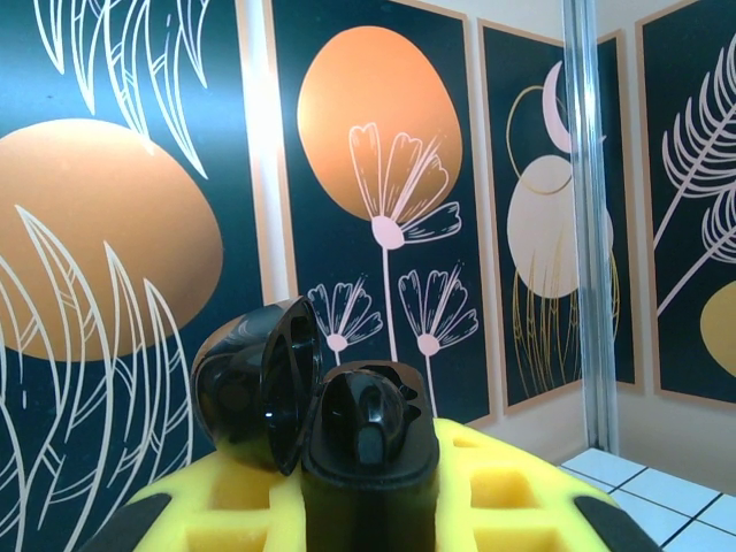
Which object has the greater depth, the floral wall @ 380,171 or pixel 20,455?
floral wall @ 380,171
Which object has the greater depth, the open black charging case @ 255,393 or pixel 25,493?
pixel 25,493
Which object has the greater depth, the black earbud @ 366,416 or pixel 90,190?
pixel 90,190
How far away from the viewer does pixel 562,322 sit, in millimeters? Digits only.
821
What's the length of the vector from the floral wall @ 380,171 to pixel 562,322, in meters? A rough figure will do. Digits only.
0.46
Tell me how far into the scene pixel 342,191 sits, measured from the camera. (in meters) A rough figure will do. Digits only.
0.57
